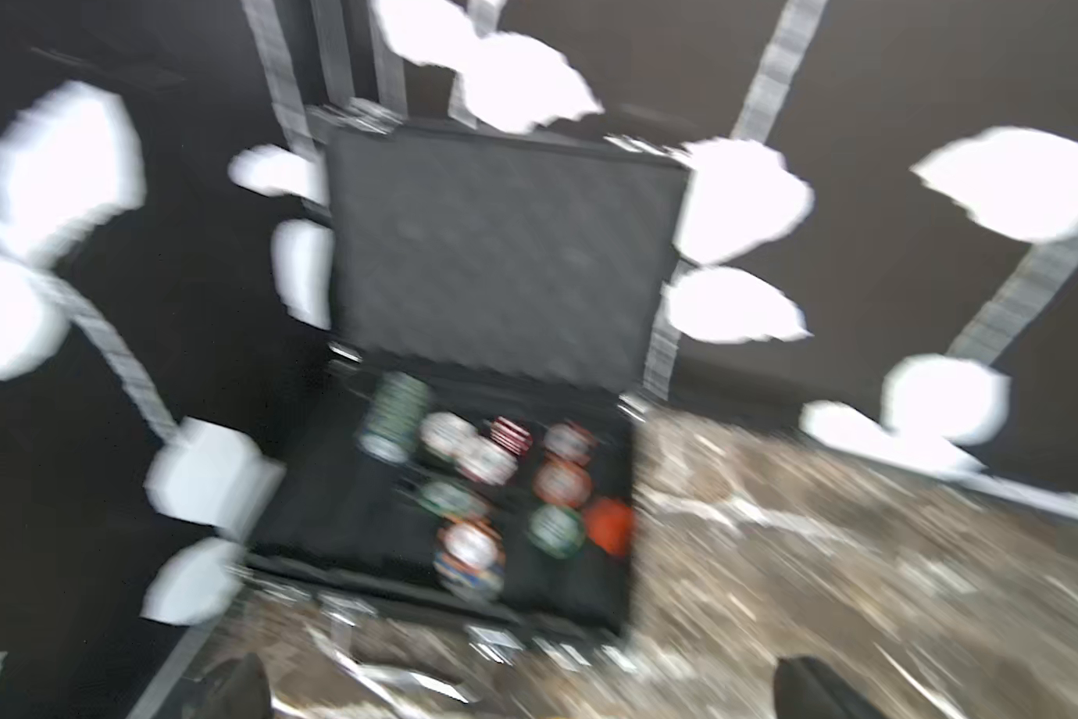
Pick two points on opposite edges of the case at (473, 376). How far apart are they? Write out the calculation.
Physical span ~ 33.0 cm
Endpoints: (432, 623), (514, 137)
Span in pixels = sqrt((514 - 432)**2 + (623 - 137)**2) = 493 px
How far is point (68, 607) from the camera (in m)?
0.307
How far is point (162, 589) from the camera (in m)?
0.372
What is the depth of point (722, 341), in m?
0.507
